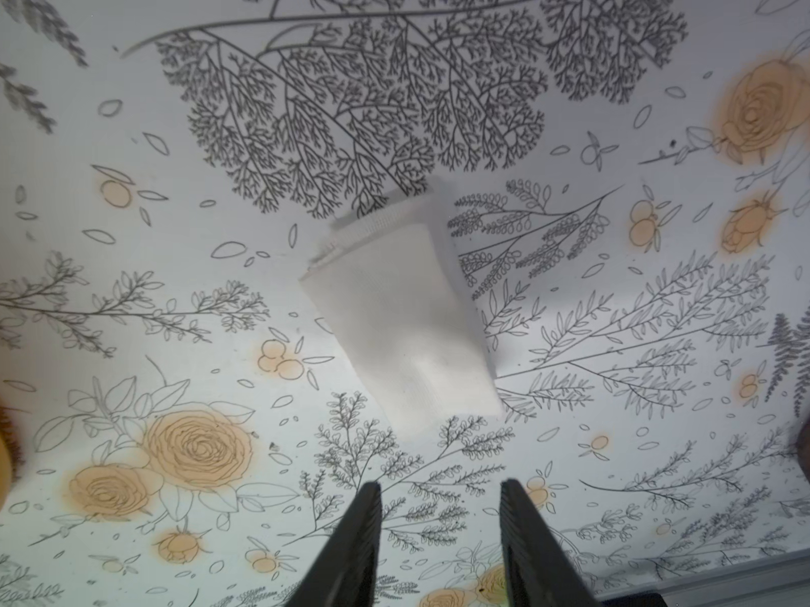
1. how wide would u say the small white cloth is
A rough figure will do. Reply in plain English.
roughly 5 centimetres
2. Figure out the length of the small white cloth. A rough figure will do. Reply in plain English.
Maybe 9 centimetres.
